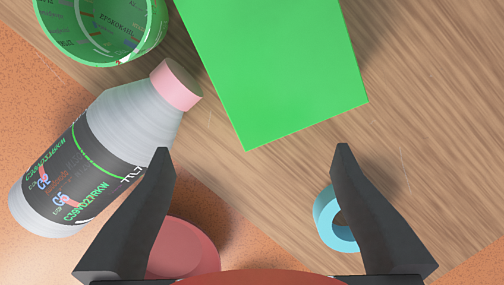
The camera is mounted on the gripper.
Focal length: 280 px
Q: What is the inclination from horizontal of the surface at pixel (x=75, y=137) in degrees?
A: 38
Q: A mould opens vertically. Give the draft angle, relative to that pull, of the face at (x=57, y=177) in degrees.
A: 74
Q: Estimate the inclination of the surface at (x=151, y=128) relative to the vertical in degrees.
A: 55
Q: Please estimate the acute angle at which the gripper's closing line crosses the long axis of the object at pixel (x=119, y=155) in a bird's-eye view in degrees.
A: 40
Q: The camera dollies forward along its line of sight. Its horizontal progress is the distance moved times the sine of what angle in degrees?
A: 19
